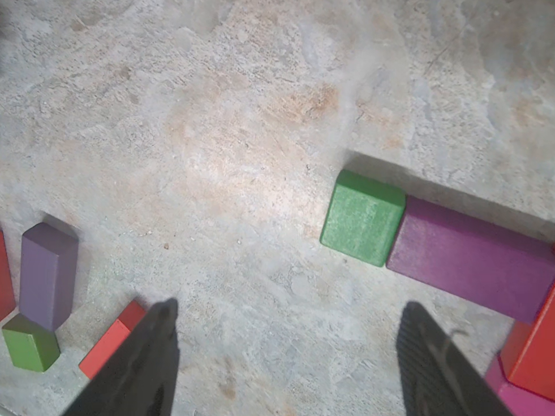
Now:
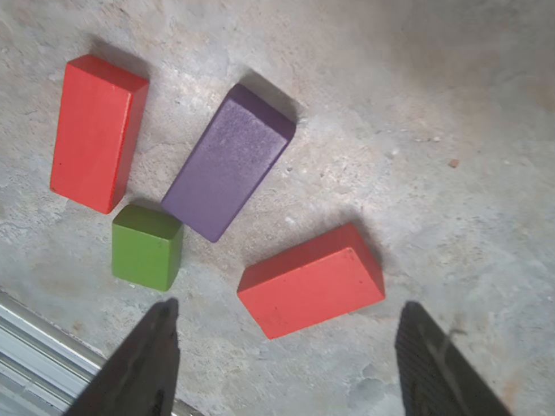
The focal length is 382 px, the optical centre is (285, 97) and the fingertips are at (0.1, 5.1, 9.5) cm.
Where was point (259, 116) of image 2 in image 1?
[40, 243]
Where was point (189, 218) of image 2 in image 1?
[34, 317]
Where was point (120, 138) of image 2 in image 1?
out of view
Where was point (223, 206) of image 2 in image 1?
[47, 305]
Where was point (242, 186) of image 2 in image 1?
[50, 290]
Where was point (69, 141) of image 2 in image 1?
out of view
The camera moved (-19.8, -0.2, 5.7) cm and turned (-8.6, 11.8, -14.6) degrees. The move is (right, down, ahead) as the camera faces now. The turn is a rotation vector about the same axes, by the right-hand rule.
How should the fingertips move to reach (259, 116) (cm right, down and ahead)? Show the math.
Same point in image 1: (40, 243)
Lens distortion: small
Corrected for the turn = (40, 243) rotated by (8.6, -11.8, 14.6) degrees = (-105, 116)
Shift in x = -105 − 259 = -364 px
Pixels from centre = -105 − 285 = -390 px
Depth = (focal length × move right − pixels from centre × move ahead) ÷ shift = (382 × (-19.8) − (-390) × 5.7) ÷ (-364) = (-7563.6 − (-2223)) ÷ (-364) = -5340.6 ÷ (-364) = 14.7 cm
Right of the camera = (x − centre x) × depth ÷ focal length = (259 − 285) × 14.7 ÷ 382 = -1.0 cm
Down from the camera = (y − centre y) × depth ÷ focal length = (116 − 97) × 14.7 ÷ 382 = 0.7 cm
From the fingertips = (right, down, depth) − fingertips = (-1.0, 0.7, 14.7) − (0.1, 5.1, 9.5) = (-1.1, -4.4, 5.2) cm
Between the fingers? no
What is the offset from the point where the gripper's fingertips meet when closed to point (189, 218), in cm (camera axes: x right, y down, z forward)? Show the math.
Same point in image 1: (34, 317)
Lens distortion: small
Corrected for the turn = (34, 317) rotated by (8.6, -11.8, 14.6) degrees = (-125, 193)
Shift in x = -125 − 189 = -314 px
Pixels from centre = -125 − 285 = -410 px
Depth = (focal length × move right − pixels from centre × move ahead) ÷ shift = (382 × (-19.8) − (-410) × 5.7) ÷ (-314) = (-7563.6 − (-2337)) ÷ (-314) = -5226.6 ÷ (-314) = 16.6 cm
Right of the camera ≈ -4.2 cm
Down from the camera ≈ 4.9 cm
From the fingertips = (right, down, depth) − fingertips = (-4.2, 4.9, 16.6) − (0.1, 5.1, 9.5) = (-4.3, -0.2, 7.1) cm
Between the fingers? no
